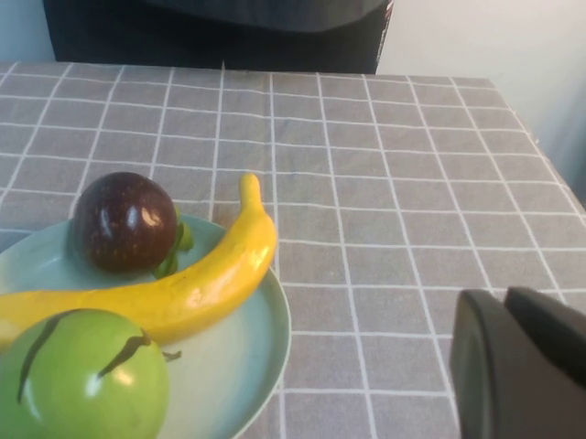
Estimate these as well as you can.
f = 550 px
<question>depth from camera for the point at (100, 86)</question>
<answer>Roughly 52.9 centimeters</answer>
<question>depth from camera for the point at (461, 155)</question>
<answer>Roughly 52.2 centimeters</answer>
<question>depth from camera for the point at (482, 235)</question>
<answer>Roughly 43.6 centimeters</answer>
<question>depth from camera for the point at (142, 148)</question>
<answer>Roughly 46.3 centimeters</answer>
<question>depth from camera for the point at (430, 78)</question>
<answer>Roughly 63.5 centimeters</answer>
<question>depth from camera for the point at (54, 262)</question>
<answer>Roughly 35.5 centimeters</answer>
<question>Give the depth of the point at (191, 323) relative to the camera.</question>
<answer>Roughly 30.1 centimeters</answer>
